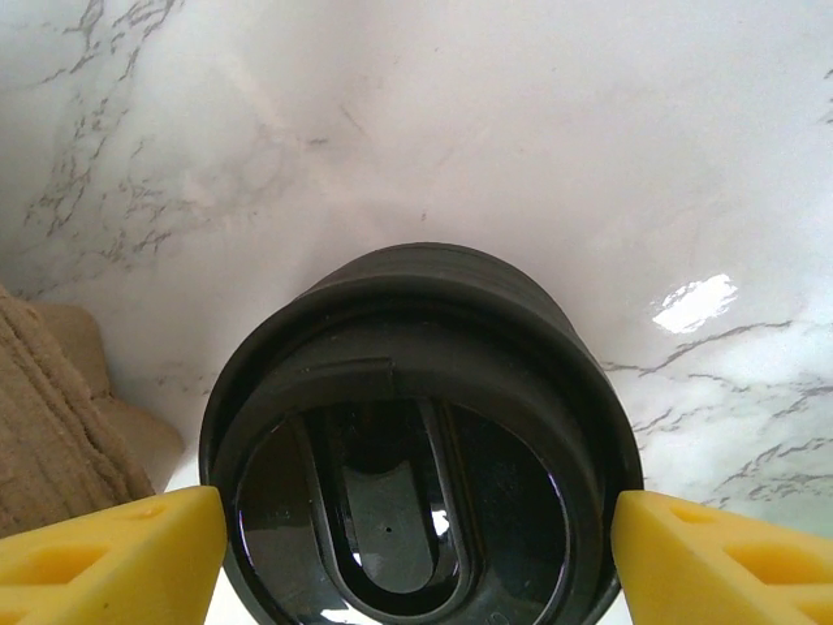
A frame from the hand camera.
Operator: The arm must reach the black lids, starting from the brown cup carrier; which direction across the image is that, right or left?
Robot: right
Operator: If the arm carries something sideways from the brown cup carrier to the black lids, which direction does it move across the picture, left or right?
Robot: right
